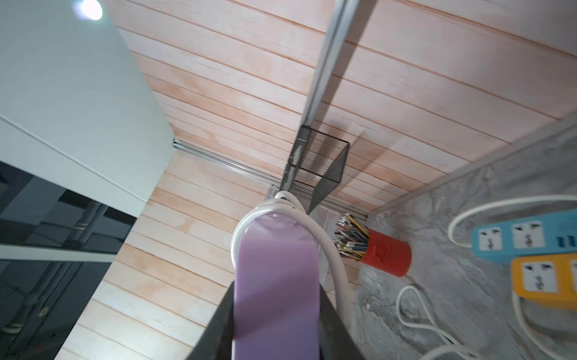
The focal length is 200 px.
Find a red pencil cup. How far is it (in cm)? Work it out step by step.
Position in the image: (387, 255)
Endpoints: (367, 246), (410, 263)
Apparent size = √((410 − 367)² + (263 − 246)²) = 46 px
Real size ≈ 11.8 cm
Depth = focal length × real size / apparent size = 200 × 11.8 / 46 = 51.3 cm
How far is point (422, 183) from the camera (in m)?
0.58
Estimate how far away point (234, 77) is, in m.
0.52
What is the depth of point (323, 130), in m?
0.57
